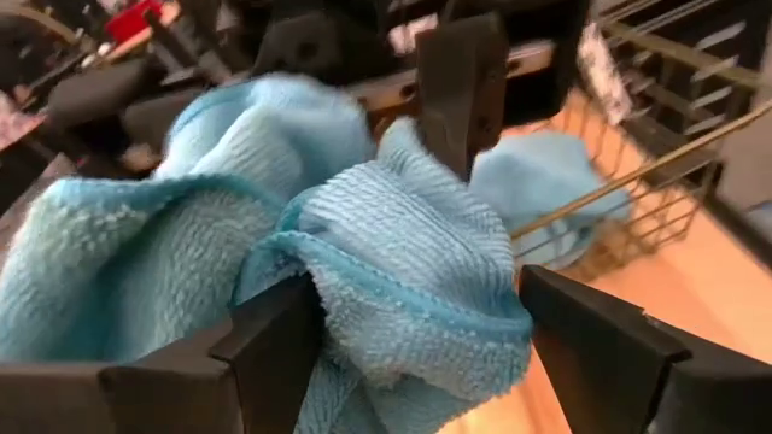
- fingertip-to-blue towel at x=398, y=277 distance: 0.9 in.
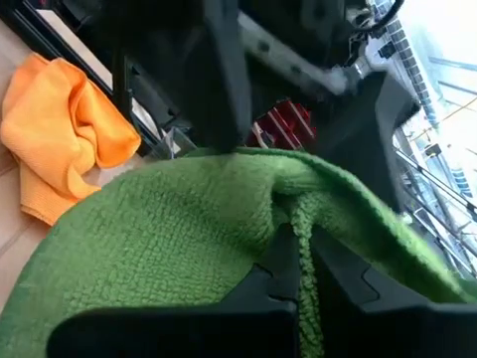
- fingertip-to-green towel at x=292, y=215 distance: 0.4 in.
